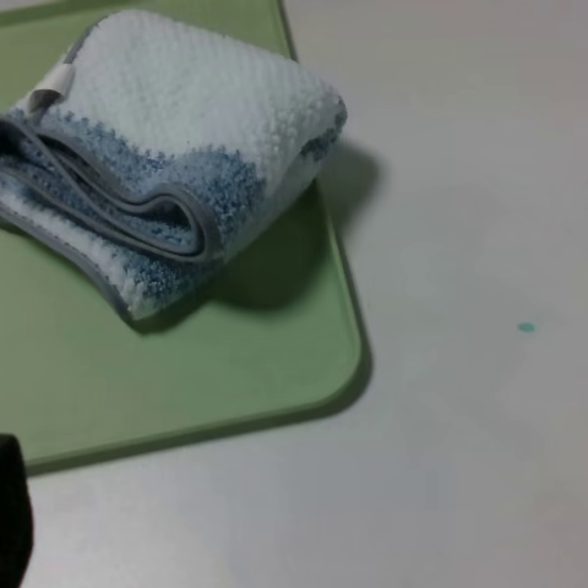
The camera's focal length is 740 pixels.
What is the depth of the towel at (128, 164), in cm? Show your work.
Real span ≈ 15.5 cm
Opposite edges: (62, 255), (223, 36)
Span in pixels = √((223 − 62)² + (255 − 36)²) = 272 px
Depth = focal length × real span ÷ span in pixels = 740 × 15.5 ÷ 272 = 42.2 cm
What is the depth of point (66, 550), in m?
0.36
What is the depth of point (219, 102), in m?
0.40
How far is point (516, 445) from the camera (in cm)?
36.4
